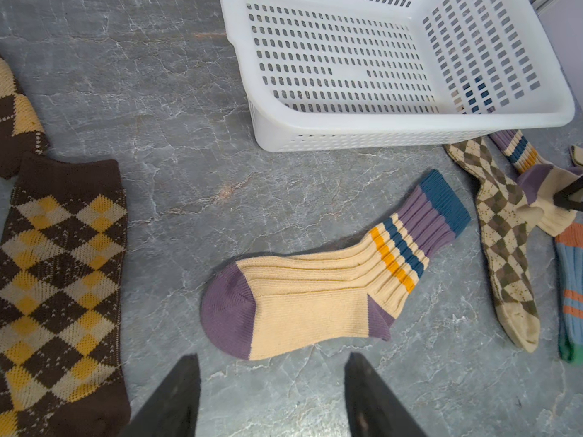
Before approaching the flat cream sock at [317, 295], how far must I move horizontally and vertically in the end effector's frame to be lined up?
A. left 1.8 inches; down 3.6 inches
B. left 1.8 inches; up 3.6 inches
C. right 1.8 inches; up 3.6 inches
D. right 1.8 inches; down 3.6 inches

D

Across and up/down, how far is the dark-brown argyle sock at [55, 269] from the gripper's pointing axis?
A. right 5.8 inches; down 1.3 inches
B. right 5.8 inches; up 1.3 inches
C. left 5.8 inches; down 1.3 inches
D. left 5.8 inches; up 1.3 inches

C

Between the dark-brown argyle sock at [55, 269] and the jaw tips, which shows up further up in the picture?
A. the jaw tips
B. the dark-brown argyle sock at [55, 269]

B

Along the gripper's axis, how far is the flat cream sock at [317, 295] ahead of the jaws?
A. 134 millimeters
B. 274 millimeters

A

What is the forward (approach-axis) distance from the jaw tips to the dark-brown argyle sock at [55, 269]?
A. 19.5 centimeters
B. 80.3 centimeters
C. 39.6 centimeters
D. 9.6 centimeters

D

